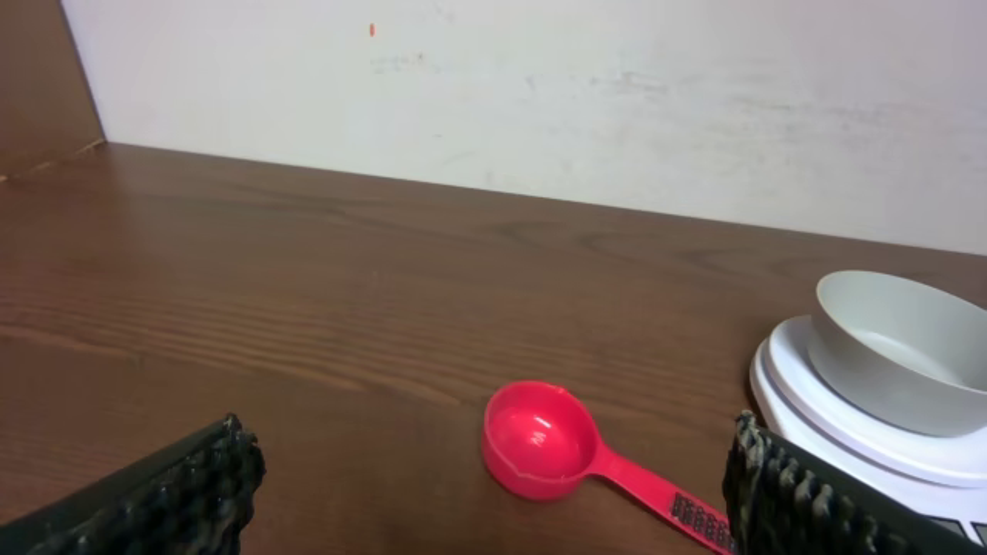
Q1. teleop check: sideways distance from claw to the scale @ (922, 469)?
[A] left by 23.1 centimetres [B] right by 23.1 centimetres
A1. B

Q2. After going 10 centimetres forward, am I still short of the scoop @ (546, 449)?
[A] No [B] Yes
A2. B

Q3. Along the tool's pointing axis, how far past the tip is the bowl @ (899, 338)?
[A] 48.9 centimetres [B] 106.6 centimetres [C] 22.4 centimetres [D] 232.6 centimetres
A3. C

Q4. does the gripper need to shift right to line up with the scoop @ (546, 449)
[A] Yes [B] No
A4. A

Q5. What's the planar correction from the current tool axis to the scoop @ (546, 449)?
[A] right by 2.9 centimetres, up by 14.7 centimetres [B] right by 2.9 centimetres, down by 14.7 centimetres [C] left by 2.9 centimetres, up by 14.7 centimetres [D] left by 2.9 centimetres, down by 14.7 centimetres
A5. B

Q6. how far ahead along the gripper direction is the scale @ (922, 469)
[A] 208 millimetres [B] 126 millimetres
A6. B

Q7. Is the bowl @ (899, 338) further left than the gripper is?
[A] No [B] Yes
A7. A

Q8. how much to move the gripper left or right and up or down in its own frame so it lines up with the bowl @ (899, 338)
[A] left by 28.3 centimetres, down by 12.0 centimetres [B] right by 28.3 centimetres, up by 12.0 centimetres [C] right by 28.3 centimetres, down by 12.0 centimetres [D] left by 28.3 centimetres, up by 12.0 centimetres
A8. C

